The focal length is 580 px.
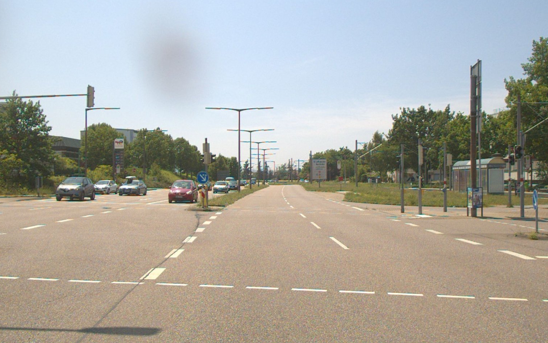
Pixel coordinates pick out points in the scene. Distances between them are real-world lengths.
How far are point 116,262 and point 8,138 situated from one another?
5151 centimetres

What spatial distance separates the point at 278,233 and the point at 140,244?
488cm

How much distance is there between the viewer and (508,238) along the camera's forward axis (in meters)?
16.4

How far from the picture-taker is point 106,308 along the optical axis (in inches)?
276

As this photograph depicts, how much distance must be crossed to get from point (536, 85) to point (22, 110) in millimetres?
53117

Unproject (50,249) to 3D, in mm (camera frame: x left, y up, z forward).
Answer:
(4860, -1622, 12697)

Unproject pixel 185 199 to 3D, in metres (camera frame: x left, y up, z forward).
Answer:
(5.93, -1.78, 39.21)

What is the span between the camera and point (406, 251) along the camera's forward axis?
13.0 m

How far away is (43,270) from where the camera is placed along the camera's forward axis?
9946 millimetres

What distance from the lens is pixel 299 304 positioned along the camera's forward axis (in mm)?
7297

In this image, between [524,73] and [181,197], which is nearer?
[181,197]

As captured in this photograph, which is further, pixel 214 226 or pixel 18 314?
pixel 214 226

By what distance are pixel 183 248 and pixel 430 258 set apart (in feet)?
18.1

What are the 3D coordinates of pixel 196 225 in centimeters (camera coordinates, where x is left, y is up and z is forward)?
(264, -177, 1986)

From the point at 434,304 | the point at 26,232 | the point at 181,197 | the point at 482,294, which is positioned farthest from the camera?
the point at 181,197

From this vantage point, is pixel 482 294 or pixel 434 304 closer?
pixel 434 304

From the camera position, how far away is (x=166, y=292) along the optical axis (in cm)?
806

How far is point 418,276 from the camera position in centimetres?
961

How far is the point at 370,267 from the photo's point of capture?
1056 centimetres

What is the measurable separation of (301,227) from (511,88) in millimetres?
51267

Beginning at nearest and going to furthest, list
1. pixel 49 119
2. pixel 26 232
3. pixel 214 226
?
pixel 26 232
pixel 214 226
pixel 49 119

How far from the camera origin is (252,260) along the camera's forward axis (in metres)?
11.4

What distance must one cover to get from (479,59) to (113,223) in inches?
678
